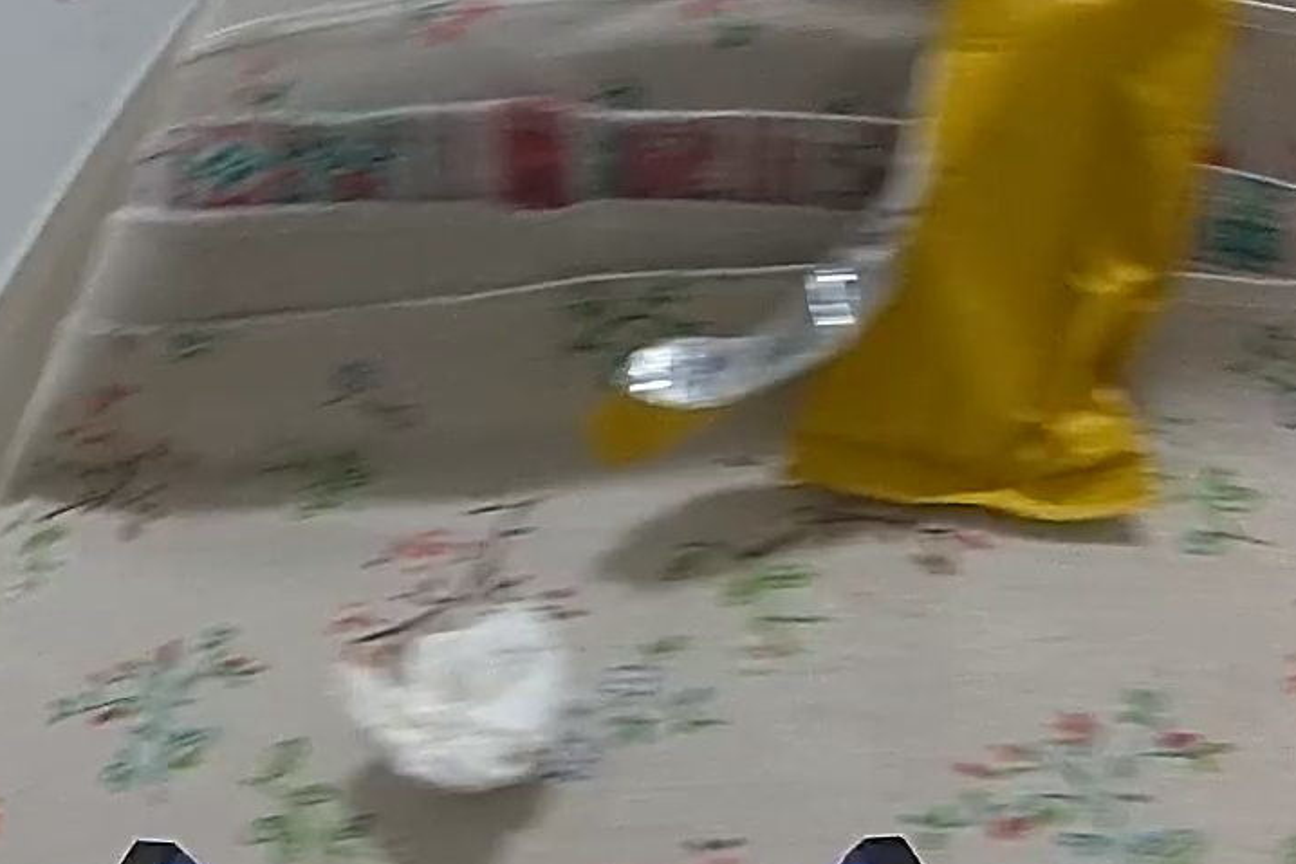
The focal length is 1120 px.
Input: In camera-relative terms, what left/right, up/down and forward/back movement carries the yellow wrapper at pixel x=1027, y=224 to the position of the crumpled white tissue at pixel x=464, y=698?
Output: 10.5 centimetres to the left, then 8.8 centimetres down, then 2.1 centimetres forward
Input: Is the width of the crumpled white tissue larger than 8 centimetres?
Output: no
